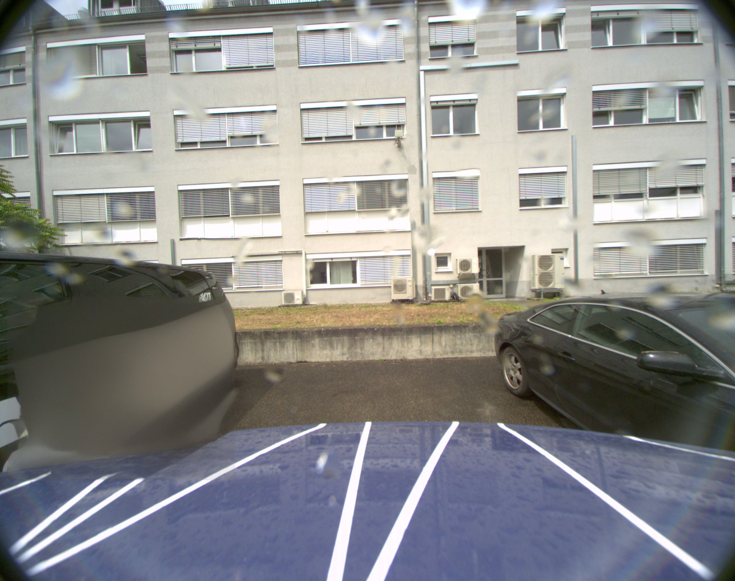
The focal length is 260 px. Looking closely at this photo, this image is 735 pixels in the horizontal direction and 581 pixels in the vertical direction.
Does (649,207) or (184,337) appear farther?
(649,207)

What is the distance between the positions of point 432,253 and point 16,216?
46.0ft

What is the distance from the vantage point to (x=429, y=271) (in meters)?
10.3

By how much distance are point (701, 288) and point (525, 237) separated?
7.13m

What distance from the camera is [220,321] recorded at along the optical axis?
3.95m

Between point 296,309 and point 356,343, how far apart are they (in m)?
5.70

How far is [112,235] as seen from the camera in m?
10.9

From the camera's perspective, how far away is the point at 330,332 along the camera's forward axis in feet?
18.0

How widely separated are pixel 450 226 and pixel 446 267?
1.61 metres

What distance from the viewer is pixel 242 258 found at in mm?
10552

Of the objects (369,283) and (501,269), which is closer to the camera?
(369,283)

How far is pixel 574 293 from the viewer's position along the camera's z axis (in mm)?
10228

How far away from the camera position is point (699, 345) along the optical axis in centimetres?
170

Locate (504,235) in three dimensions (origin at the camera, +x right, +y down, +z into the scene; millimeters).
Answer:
(5351, -2291, 10225)

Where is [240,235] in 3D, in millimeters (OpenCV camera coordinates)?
(-5342, -2379, 10713)

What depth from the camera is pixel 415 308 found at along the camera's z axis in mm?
9778

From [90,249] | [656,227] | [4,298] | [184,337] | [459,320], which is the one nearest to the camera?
[4,298]

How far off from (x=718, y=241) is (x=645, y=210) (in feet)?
9.45

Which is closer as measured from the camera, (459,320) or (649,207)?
(459,320)

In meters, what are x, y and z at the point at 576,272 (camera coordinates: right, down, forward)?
(8.17, -0.83, 10.16)

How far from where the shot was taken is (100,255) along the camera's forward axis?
35.2 feet

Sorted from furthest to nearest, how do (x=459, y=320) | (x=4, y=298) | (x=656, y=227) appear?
(x=656, y=227)
(x=459, y=320)
(x=4, y=298)

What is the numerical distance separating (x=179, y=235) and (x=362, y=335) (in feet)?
32.9
